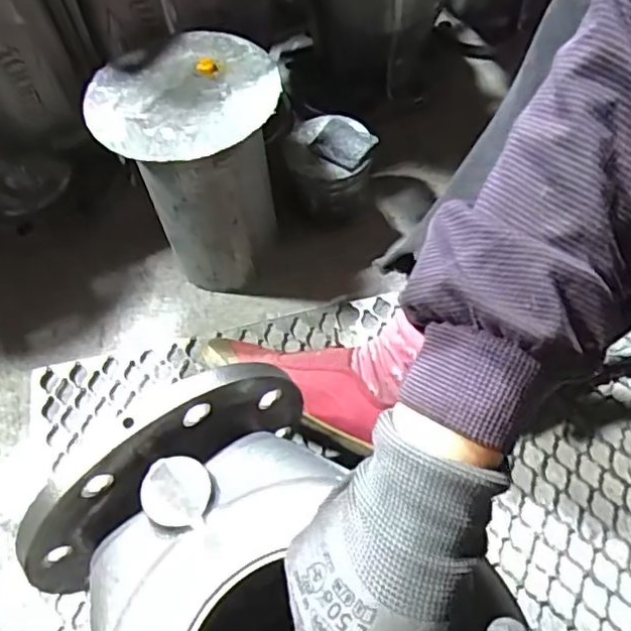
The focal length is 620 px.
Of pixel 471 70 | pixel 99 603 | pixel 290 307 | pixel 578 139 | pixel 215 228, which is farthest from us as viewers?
pixel 471 70

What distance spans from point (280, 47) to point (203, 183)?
1.205 ft

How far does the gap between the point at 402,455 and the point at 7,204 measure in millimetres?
596

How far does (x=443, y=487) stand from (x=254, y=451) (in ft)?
0.575

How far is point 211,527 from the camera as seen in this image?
0.341 m

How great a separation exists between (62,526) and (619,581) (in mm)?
415

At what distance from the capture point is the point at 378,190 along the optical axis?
0.705 m

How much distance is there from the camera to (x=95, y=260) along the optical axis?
69.3 cm

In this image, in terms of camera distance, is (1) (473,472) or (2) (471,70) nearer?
(1) (473,472)

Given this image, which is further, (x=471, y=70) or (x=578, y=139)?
(x=471, y=70)

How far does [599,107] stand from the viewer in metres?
0.228

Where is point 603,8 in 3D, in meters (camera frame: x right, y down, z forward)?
(0.105, -0.112, 0.228)

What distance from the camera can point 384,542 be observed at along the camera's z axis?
0.244 m

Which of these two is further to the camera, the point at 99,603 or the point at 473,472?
the point at 99,603

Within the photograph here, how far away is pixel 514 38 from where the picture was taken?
790 mm

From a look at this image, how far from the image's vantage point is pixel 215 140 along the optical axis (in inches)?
18.24

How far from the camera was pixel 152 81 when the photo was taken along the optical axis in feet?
1.654

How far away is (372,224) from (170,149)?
272mm

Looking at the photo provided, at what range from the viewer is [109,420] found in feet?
1.904

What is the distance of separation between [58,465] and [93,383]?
80mm

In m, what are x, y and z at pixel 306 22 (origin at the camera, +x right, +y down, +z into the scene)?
(-0.011, -0.379, 0.807)

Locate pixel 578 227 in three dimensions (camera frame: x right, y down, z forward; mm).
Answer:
(97, -33, 231)

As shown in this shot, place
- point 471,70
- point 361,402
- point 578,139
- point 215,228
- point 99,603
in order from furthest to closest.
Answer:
point 471,70 > point 215,228 > point 361,402 > point 99,603 > point 578,139
